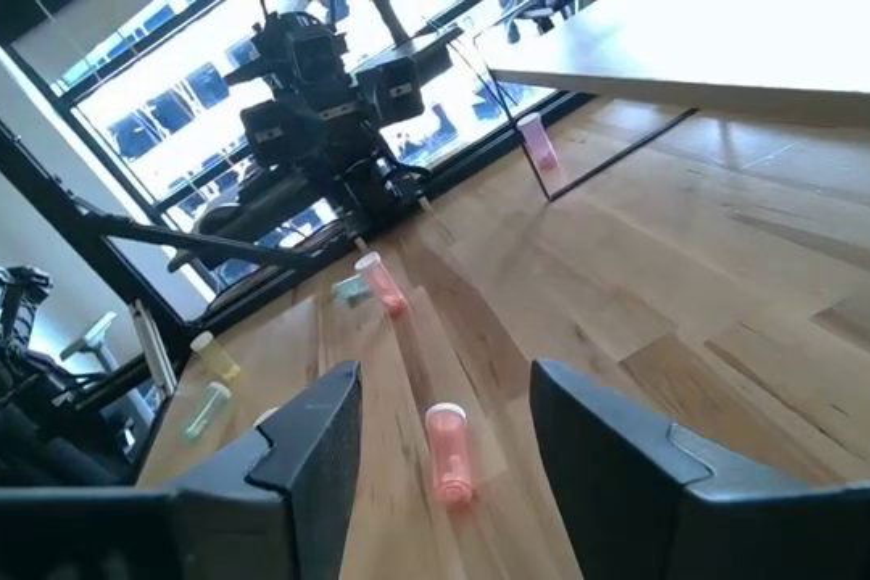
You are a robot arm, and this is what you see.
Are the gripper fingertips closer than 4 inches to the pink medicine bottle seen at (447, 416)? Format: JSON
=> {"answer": false}
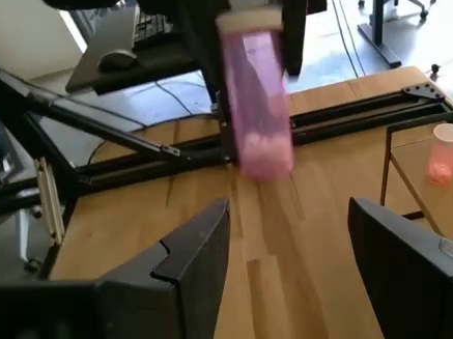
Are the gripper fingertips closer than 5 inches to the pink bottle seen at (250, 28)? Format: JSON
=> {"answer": true}
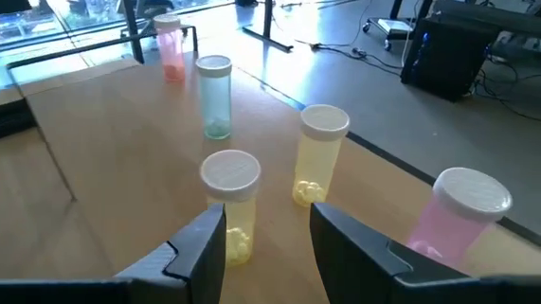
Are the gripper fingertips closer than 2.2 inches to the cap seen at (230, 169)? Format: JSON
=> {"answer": true}
